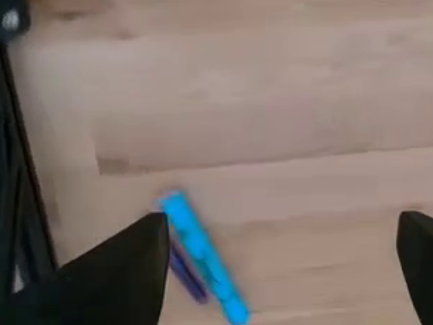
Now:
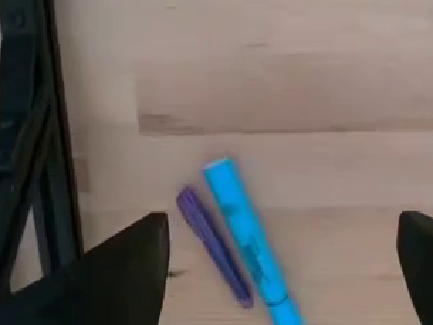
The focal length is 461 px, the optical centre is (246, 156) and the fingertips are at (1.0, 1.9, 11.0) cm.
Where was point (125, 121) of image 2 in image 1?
[86, 166]
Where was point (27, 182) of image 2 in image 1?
[13, 239]
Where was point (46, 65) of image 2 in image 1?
[13, 130]
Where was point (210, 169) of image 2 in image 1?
[164, 199]
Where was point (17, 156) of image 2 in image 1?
[3, 219]
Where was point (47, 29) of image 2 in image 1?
[10, 98]
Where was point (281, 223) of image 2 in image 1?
[225, 236]
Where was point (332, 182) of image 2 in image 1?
[266, 200]
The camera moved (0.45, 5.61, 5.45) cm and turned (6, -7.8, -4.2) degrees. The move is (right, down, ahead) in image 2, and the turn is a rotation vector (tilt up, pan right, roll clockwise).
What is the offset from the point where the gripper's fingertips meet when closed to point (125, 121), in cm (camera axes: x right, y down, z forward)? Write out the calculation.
In image 1: (86, 166)
Lens distortion: small
Corrected for the turn = (86, 166) rotated by (-6, 7.8, 4.2) degrees = (151, 204)
Disparity in y = 204 - 121 = 83 px
Pixels from centre = 204 - 156 = 48 px
Depth = (focal length * move down - pixels from centre * move ahead) / disparity = (461 * 5.61 - 48 * 5.45) / 83 = (2586.21 - 261.6) / 83 = 2324.61 / 83 = 28.0 cm
Right of the camera = (x - centre x) * depth / focal length = (125 - 246) * 28.0 / 461 = -7.3 cm
Down from the camera = (y - centre y) * depth / focal length = (121 - 156) * 28.0 / 461 = -2.1 cm
From the fingertips = (right, down, depth) - fingertips = (-7.3, -2.1, 28.0) - (1.0, 1.9, 11.0) = (-8.3, -4.0, 17.0) cm
If I closed now, would that point be between the fingertips? no
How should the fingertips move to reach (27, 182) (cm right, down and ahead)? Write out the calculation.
In image 1: (13, 239)
Lens distortion: small
Corrected for the turn = (13, 239) rotated by (-6, 7.8, 4.2) degrees = (76, 269)
Disparity in y = 269 - 182 = 87 px
Pixels from centre = 269 - 156 = 113 px
Depth = (focal length * move down - pixels from centre * move ahead) / disparity = (461 * 5.61 - 113 * 5.45) / 87 = (2586.21 - 615.85) / 87 = 1970.36 / 87 = 22.6 cm
Right of the camera = (x - centre x) * depth / focal length = (27 - 246) * 22.6 / 461 = -10.7 cm
Down from the camera = (y - centre y) * depth / focal length = (182 - 156) * 22.6 / 461 = 1.3 cm
From the fingertips = (right, down, depth) - fingertips = (-10.7, 1.3, 22.6) - (1.0, 1.9, 11.0) = (-11.7, -0.6, 11.6) cm
If I closed now, would that point be between the fingertips? no
